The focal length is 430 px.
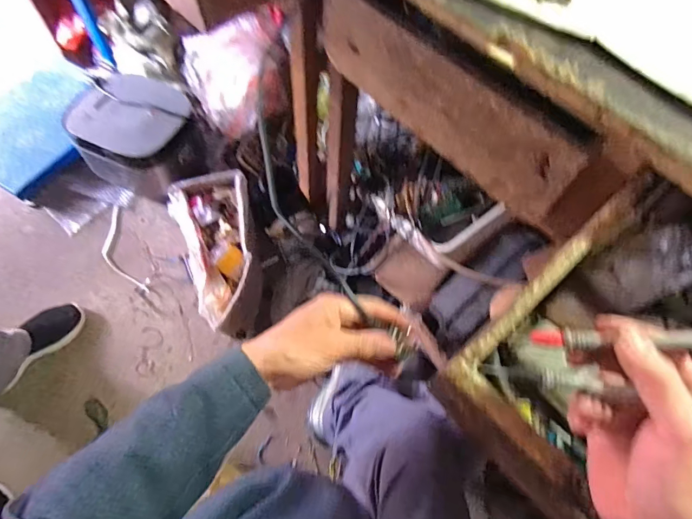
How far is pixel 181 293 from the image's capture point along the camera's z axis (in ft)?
3.661

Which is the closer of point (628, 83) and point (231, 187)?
point (628, 83)

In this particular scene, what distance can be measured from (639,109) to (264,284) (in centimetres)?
89.9

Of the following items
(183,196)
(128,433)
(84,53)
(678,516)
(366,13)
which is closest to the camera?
(678,516)

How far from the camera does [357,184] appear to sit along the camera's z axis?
1020mm

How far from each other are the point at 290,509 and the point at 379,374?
339mm

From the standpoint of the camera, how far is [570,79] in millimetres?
369

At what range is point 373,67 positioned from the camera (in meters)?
0.580

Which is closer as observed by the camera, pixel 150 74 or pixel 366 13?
pixel 366 13

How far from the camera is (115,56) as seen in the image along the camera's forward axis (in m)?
1.330

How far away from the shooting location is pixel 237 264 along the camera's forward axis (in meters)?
1.017

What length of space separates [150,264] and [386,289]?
662 mm

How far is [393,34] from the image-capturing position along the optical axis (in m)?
0.519

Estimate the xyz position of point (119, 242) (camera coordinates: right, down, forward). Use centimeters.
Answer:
(-63.2, -4.9, 117.5)

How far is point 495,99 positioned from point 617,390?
0.318 meters

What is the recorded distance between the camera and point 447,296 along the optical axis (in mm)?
860

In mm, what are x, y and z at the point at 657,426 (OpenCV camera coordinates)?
(175, 94, 246)

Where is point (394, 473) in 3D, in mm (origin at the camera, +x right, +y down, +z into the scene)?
(50, 225, 455)

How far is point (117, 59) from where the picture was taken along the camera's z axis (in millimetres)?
1339

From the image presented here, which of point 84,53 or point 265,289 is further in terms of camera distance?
point 84,53

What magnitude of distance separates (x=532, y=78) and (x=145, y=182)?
1.128 m

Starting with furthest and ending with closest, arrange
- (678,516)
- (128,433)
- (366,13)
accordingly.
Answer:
(366,13) > (128,433) > (678,516)

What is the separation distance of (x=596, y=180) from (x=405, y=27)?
0.281 metres
